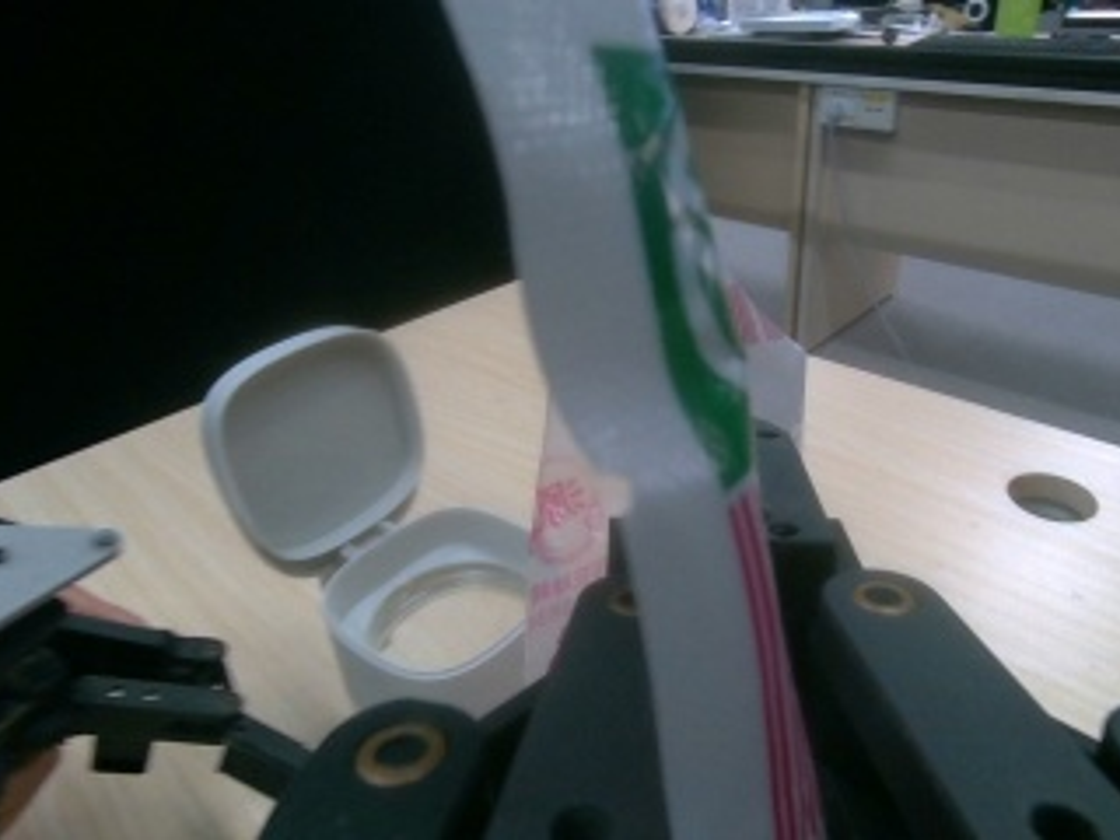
In the real world, how wide is the lid at (313, 432)? 7.3 cm
What distance separates the lid at (313, 432) from the camera? 26.0 cm
